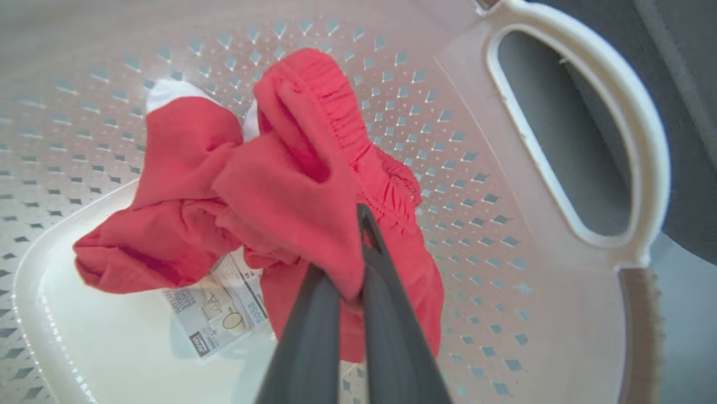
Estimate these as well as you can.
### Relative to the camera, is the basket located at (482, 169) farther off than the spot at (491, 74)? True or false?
true

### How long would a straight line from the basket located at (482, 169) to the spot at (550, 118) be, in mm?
239 mm

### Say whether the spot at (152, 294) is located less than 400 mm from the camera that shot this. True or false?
true

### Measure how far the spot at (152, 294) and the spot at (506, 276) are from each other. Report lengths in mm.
234 mm

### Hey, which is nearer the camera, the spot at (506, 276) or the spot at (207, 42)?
the spot at (207, 42)

